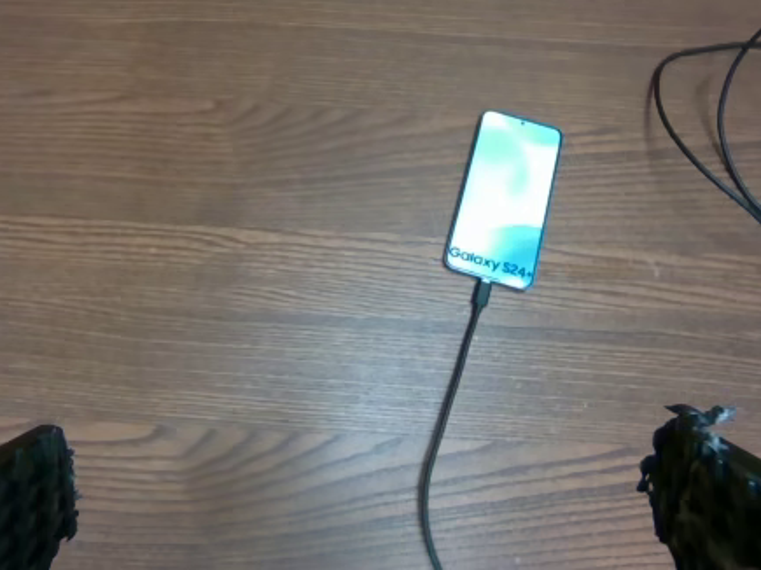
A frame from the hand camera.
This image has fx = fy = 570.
With 80 cm more along my pointing direction, would I still be short of the phone at (494, 245)? Reply YES or NO. -> NO
How far apart sideways are the gripper tips and the phone at (494, 245), and in what direction in cm? -> My estimate is 12.4 cm right.
